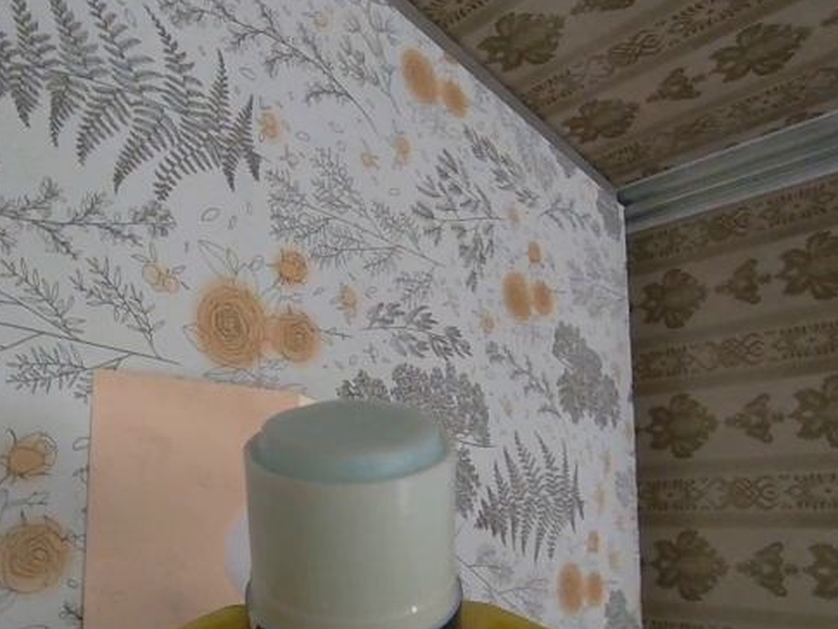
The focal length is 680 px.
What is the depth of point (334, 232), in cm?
40.2
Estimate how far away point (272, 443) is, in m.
0.07
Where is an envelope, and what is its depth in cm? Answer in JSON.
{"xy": [168, 438], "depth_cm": 30.6}
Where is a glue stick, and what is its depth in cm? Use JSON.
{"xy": [353, 593], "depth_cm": 6.7}
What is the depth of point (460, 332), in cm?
48.0
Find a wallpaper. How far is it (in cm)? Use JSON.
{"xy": [56, 180], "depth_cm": 28.6}
